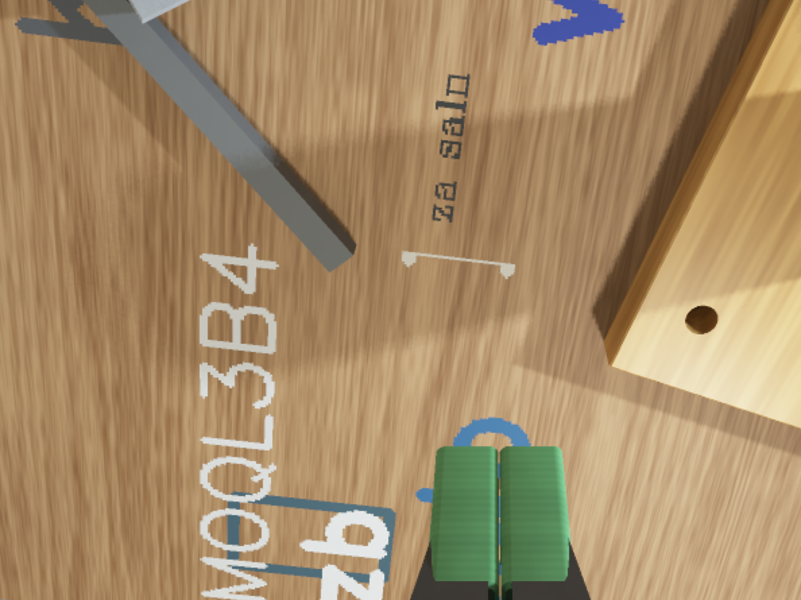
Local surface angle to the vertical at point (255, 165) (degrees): 90 degrees
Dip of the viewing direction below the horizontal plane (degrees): 62 degrees
